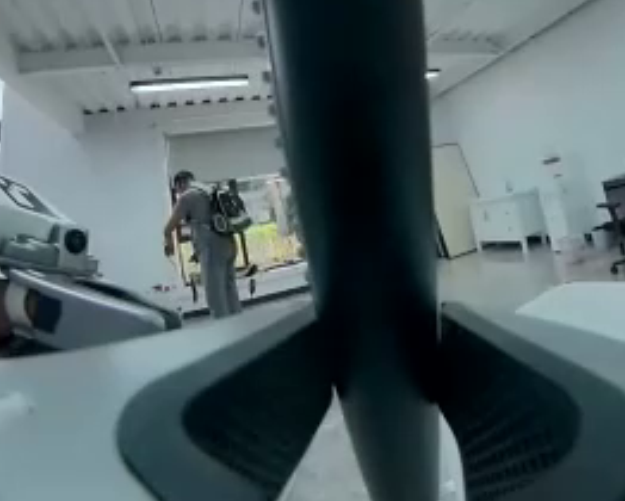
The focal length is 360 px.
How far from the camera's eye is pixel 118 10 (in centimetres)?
230.5

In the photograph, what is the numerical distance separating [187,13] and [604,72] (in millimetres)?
4143

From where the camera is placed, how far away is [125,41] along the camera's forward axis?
279.9cm

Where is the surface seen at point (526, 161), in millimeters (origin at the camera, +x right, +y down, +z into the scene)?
(2702, -1016, 3941)

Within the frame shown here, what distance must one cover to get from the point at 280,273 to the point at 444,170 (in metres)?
2.77

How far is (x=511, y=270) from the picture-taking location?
3.55 m

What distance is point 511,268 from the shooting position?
143.17 inches

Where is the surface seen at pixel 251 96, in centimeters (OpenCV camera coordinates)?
(-91.4, -207.7, 471.7)

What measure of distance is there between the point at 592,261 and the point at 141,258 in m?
5.23

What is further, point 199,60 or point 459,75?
point 459,75

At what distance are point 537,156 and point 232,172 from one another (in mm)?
4086

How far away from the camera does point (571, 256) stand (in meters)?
3.23

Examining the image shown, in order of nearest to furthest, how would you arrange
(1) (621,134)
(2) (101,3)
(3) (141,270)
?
(2) (101,3) → (1) (621,134) → (3) (141,270)

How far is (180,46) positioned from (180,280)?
3.03m

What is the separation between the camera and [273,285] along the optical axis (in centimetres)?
524.8

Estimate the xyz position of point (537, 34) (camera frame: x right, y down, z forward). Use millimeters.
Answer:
(2643, -2431, 3124)

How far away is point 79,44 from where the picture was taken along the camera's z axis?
2693mm

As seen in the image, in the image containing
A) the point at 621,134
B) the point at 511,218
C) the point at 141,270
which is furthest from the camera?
the point at 141,270

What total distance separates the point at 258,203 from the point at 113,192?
1963 mm

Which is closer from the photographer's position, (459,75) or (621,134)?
(621,134)

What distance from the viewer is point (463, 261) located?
4573 millimetres

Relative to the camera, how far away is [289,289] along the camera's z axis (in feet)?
17.43

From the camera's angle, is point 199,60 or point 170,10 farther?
point 199,60
